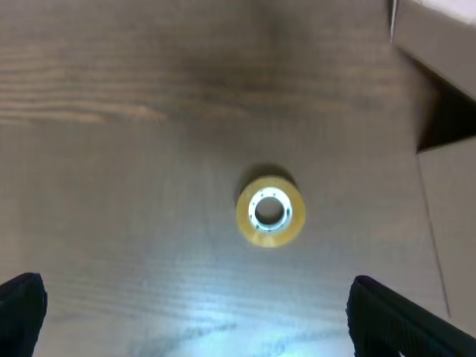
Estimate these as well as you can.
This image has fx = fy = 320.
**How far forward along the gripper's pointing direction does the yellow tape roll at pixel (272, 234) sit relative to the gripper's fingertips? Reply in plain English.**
The yellow tape roll at pixel (272, 234) is 14.3 cm ahead.

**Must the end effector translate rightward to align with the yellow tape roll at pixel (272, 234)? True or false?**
True

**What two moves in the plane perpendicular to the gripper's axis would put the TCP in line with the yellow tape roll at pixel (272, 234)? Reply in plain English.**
To line the gripper up with the yellow tape roll at pixel (272, 234) in its own frame, it should move 6.5 cm right and 8.2 cm down.

